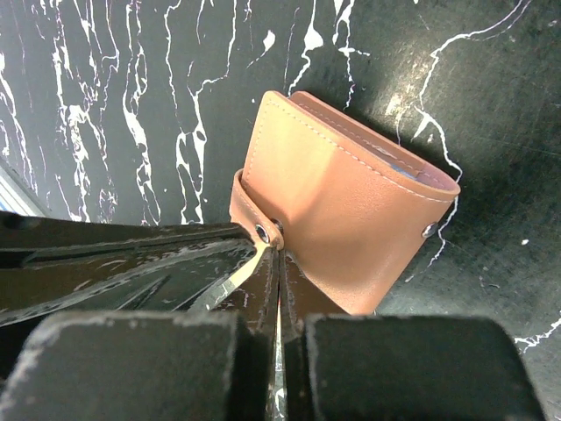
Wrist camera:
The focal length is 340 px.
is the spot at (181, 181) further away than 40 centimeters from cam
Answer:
no
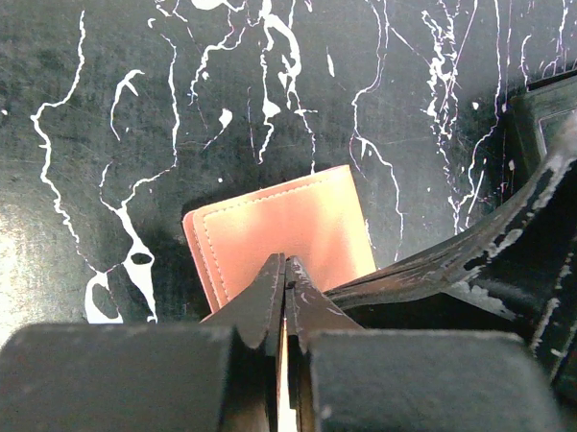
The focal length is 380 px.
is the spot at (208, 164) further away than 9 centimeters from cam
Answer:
yes
